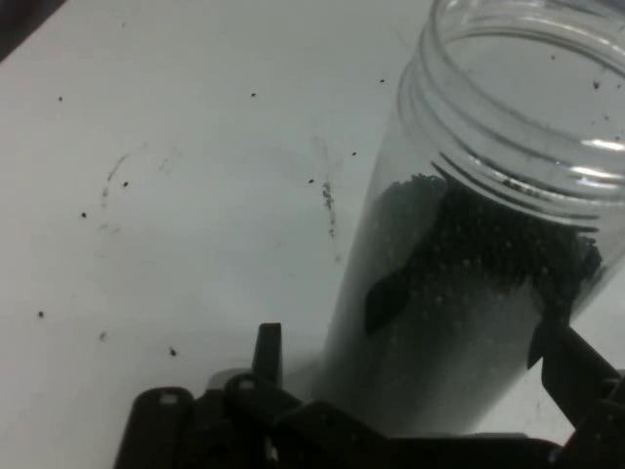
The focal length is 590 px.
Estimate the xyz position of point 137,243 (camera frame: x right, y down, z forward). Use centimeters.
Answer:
(-8.6, 0.5, 29.1)

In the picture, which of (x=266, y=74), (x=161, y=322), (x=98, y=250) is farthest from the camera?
(x=266, y=74)

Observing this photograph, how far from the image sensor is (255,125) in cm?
35.7

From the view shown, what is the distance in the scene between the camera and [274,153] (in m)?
0.34

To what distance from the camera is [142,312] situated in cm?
26.8

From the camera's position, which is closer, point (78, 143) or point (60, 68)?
point (78, 143)

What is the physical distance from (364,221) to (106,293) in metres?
0.13

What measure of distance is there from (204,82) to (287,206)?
11.4 centimetres

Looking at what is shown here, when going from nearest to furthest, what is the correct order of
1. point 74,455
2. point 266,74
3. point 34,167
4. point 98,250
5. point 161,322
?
point 74,455, point 161,322, point 98,250, point 34,167, point 266,74

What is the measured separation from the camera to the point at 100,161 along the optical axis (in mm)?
323

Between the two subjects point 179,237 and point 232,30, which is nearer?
point 179,237

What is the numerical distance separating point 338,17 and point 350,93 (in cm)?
9.0

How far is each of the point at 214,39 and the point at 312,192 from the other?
0.497ft

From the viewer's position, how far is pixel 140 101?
0.36 metres

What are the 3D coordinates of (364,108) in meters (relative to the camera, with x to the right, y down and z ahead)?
(0.034, -0.081, 0.380)

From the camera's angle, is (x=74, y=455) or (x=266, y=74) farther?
(x=266, y=74)

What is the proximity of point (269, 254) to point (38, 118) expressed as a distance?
15.9 cm

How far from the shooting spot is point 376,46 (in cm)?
42.6

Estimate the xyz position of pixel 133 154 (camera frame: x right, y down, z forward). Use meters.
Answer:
(-0.099, -0.044, 0.329)

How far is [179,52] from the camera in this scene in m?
0.39

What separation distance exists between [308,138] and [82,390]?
19.0 centimetres

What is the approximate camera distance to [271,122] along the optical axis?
14.20 inches

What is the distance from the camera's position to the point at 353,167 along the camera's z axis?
34.4 centimetres
